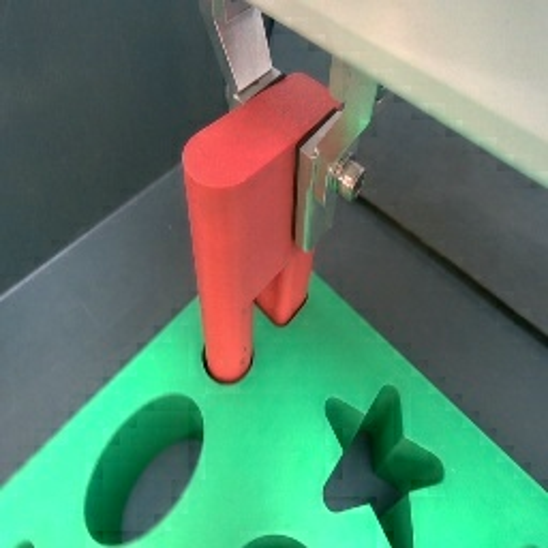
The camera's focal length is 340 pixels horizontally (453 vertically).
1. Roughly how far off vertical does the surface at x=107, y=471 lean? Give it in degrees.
around 2 deg
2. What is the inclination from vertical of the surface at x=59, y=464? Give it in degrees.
around 90 deg
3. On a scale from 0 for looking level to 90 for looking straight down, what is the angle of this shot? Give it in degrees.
around 51 deg
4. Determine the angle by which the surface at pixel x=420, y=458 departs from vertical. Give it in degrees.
around 2 deg
